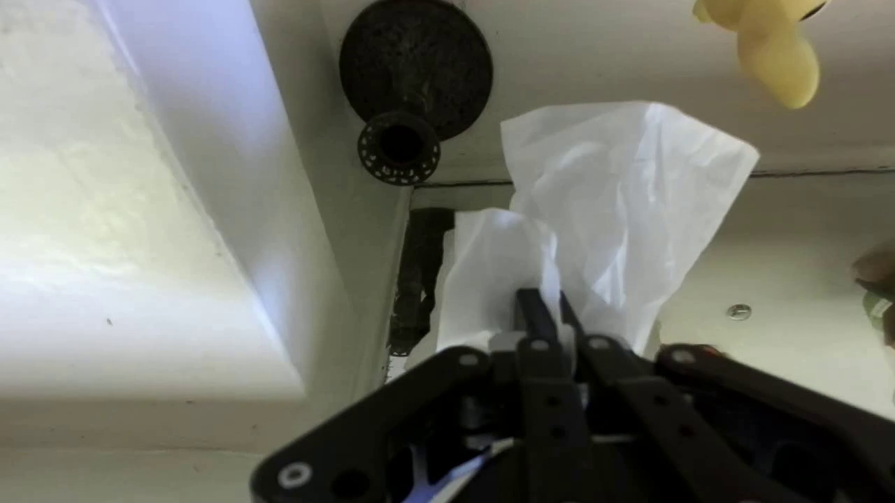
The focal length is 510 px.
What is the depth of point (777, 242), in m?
0.387
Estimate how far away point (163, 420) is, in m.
0.203
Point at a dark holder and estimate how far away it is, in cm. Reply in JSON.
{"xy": [414, 58], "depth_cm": 31.3}
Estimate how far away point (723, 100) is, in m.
0.325
